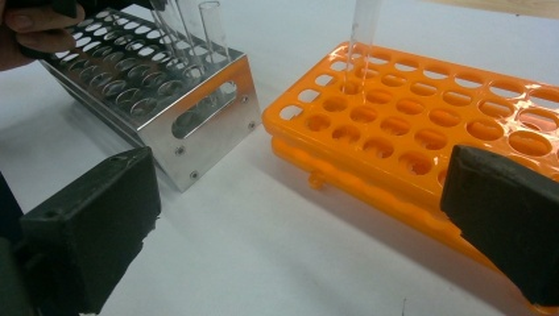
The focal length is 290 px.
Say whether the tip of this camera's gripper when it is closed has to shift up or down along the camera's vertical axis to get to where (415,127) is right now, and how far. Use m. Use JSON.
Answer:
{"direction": "up", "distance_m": 0.026}

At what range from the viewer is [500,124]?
17.1 cm

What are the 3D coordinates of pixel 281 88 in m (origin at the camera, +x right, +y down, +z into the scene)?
(0.003, -0.074, 0.308)

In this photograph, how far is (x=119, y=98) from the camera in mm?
212

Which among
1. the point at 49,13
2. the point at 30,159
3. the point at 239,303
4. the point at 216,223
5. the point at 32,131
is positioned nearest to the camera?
the point at 239,303

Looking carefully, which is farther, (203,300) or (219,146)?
(219,146)

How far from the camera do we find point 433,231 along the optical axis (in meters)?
0.162

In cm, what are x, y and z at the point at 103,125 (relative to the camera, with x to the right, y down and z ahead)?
(-19.5, -3.6, 31.6)

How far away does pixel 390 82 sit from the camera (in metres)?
0.217

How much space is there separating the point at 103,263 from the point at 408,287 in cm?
16.3

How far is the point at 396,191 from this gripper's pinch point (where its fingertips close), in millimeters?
78

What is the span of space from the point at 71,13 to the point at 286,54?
8.55 inches

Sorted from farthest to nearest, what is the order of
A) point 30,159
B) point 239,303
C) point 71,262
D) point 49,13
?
point 30,159 → point 49,13 → point 239,303 → point 71,262

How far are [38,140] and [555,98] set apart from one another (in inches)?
18.29

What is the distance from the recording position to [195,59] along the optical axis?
22.8cm

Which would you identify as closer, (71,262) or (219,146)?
(71,262)

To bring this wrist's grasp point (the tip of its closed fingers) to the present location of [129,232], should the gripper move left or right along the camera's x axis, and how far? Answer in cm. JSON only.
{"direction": "left", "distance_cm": 4.6}

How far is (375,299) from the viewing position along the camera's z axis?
16.4 centimetres

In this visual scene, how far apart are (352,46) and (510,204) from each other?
156 millimetres

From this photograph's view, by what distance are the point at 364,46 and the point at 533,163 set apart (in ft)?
0.383

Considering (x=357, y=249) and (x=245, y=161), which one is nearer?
(x=357, y=249)

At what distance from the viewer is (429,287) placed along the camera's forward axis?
0.539ft

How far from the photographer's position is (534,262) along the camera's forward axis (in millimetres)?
62

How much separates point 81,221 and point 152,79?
0.624 ft

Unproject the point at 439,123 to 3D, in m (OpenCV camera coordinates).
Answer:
(0.103, -0.022, 0.183)

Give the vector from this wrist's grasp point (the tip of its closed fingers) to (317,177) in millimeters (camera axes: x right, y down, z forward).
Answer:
(18, 7, 92)

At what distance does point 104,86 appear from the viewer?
0.225m
